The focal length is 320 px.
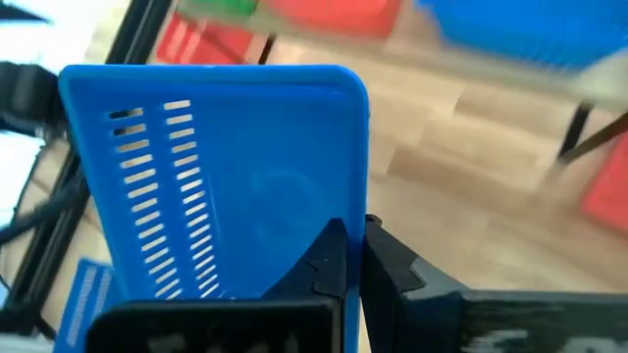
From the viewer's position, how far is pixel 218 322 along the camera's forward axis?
3.4 cm

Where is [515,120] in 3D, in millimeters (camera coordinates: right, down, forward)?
(211, -62, 339)

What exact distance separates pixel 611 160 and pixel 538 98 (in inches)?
3.52

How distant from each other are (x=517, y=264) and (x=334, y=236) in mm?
310

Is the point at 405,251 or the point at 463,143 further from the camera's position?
the point at 463,143

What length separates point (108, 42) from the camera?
60.1cm

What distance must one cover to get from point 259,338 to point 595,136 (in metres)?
0.396

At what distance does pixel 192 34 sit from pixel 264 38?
118mm

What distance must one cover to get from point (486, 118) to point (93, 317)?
0.586 m

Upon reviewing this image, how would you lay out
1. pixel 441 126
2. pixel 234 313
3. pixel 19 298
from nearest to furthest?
pixel 234 313
pixel 441 126
pixel 19 298

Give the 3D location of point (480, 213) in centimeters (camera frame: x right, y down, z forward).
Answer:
(17.2, 3.8, 33.8)

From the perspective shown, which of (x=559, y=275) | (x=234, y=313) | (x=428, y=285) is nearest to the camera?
(x=234, y=313)

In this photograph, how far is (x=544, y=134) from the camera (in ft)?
1.075

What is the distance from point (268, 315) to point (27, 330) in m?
0.751

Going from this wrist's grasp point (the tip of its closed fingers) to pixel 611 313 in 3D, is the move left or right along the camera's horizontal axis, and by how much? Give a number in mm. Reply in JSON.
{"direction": "right", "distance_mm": 22}

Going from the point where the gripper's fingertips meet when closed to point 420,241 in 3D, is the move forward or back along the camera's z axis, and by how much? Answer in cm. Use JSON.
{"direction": "forward", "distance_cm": 24.5}

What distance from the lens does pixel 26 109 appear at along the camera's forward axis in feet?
1.463

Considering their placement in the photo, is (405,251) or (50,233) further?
(50,233)

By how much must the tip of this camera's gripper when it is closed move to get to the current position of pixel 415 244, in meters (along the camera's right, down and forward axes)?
(0.097, 0.056, 0.246)

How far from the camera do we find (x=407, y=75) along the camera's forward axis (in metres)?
0.388

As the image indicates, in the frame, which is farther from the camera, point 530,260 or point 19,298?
point 19,298

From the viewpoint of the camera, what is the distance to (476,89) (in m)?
0.358

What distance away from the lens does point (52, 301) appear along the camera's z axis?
1.816ft

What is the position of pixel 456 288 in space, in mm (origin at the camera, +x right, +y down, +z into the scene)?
(27, 22, 61)

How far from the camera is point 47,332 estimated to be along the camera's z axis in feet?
1.778

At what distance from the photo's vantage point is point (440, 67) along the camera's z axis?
373 millimetres

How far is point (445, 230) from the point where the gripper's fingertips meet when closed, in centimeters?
27.2
